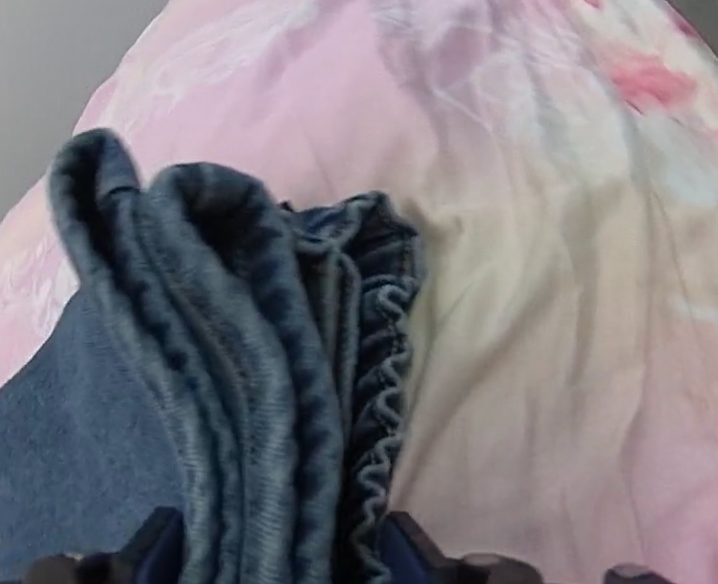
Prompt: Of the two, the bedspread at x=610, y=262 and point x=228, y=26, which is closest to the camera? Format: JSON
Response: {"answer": "bedspread at x=610, y=262"}

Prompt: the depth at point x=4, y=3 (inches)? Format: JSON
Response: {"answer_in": 56.6}

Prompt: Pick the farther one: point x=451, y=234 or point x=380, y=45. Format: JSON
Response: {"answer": "point x=380, y=45"}

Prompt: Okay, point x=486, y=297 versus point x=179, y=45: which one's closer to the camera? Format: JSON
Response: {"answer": "point x=486, y=297"}

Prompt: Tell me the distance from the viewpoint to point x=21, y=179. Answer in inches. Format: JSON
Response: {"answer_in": 74.5}

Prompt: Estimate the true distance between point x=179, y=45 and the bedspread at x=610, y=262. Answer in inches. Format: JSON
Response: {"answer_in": 12.9}

